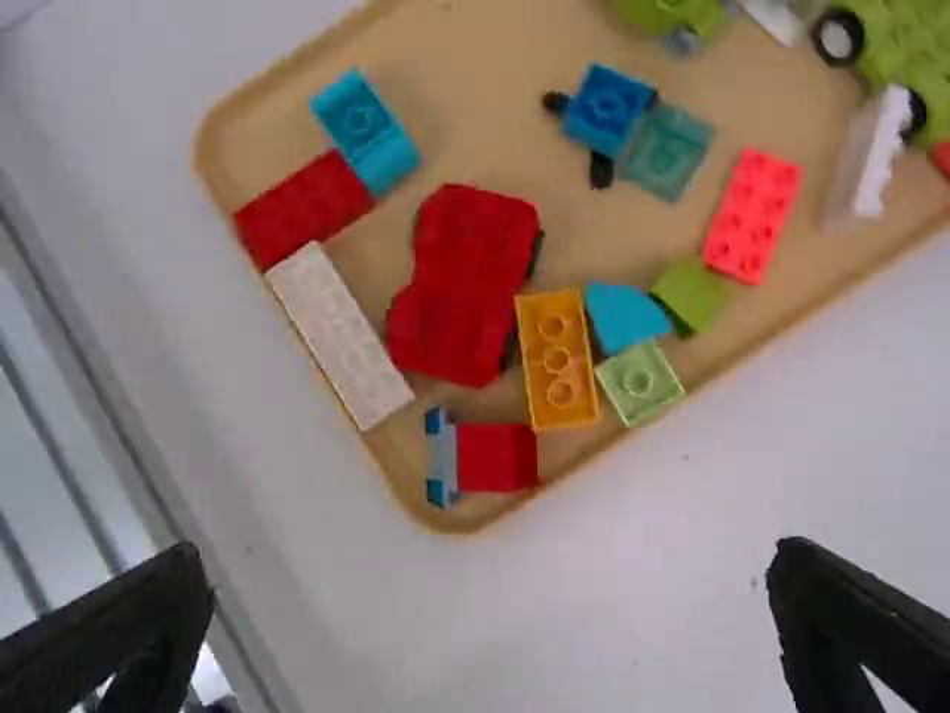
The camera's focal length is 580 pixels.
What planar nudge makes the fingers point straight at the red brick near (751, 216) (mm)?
Right: 132mm and up: 11mm
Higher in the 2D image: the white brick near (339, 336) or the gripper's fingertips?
The white brick near (339, 336)
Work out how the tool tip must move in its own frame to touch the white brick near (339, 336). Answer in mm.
Left: 76mm, down: 45mm and forward: 199mm
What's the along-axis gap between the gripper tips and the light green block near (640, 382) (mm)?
173mm
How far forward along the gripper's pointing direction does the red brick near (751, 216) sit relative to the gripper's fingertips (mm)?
222mm
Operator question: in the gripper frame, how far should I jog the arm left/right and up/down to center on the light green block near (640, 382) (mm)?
Right: 72mm and down: 57mm
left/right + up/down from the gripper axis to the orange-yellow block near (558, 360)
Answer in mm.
Right: 34mm and down: 49mm
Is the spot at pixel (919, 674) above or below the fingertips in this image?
Below
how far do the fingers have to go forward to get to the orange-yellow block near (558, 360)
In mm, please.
181mm
